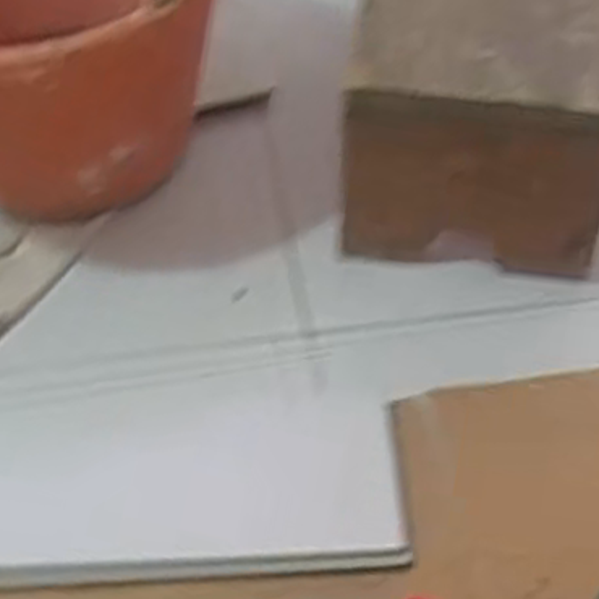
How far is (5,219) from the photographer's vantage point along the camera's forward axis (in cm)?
78.6

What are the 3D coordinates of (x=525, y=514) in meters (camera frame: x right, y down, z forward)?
(0.126, 0.120, 0.633)

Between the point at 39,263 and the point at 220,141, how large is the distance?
19.4cm

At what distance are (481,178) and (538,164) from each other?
37 mm

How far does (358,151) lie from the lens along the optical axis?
69.7 cm

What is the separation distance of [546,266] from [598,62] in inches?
5.59

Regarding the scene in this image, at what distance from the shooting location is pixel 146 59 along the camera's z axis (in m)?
0.65

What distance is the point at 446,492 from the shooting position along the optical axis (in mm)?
640

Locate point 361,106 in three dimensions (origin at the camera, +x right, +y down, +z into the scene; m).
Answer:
(0.037, -0.114, 0.667)

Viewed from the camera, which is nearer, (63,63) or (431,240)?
(63,63)

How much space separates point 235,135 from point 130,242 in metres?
0.13

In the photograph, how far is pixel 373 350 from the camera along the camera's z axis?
2.389 feet

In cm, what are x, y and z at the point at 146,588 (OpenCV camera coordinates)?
(-8.1, 15.4, 59.5)

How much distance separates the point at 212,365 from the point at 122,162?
0.484 feet

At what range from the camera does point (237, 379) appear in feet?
2.37

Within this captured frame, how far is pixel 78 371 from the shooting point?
71.4 centimetres

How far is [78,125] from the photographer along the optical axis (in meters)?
0.68

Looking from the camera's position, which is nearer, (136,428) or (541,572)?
(541,572)

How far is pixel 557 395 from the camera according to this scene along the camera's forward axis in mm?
688

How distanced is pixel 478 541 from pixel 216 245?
0.39m

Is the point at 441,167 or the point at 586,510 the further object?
the point at 441,167
